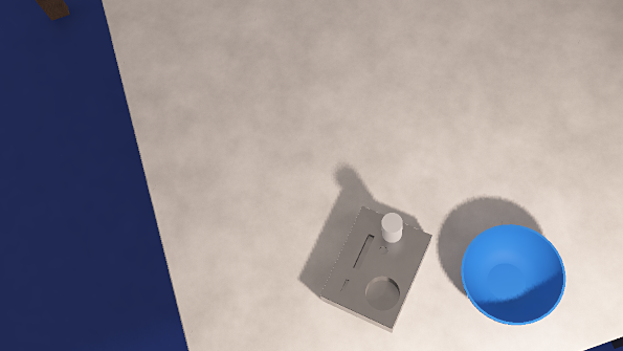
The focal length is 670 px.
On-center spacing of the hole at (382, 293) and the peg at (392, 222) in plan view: 8.3 centimeters
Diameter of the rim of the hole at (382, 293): 4.5 centimeters
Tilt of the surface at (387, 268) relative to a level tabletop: 0 degrees
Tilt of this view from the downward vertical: 22 degrees
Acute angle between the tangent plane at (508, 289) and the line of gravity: 90 degrees
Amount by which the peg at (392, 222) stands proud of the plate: 4.9 centimeters
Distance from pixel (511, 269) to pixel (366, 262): 19.8 centimeters
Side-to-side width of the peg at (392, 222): 2.7 centimeters
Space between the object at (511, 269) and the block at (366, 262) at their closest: 4.9 centimeters
